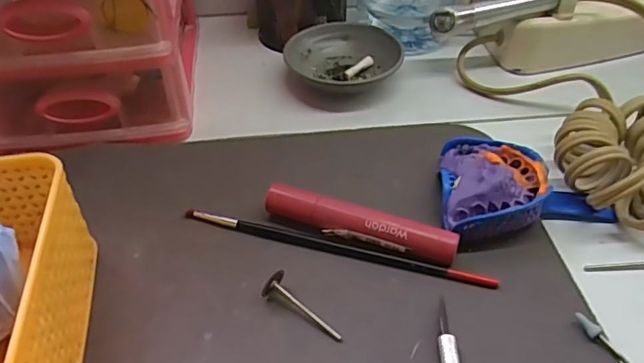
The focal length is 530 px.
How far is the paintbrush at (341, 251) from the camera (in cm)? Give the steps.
Edges: (185, 212), (499, 285)
Physical span across the line of sight ≈ 17.4 cm
Span in the image = sqrt((499 - 185)^2 + (285 - 212)^2) = 322 px
Depth = focal length * physical span / span in the image = 530 * 17.4 / 322 = 28.6 cm
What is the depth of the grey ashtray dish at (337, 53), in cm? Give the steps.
Edges: (283, 55), (404, 55)
Physical span across the line of sight ≈ 9.7 cm
Span in the image = 404 - 283 = 121 px
Depth = focal length * physical span / span in the image = 530 * 9.7 / 121 = 42.5 cm
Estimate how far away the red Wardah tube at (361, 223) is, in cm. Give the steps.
Edges: (266, 194), (457, 251)
Physical span across the line of sight ≈ 10.7 cm
Span in the image = sqrt((457 - 266)^2 + (251 - 194)^2) = 199 px
Depth = focal length * physical span / span in the image = 530 * 10.7 / 199 = 28.5 cm
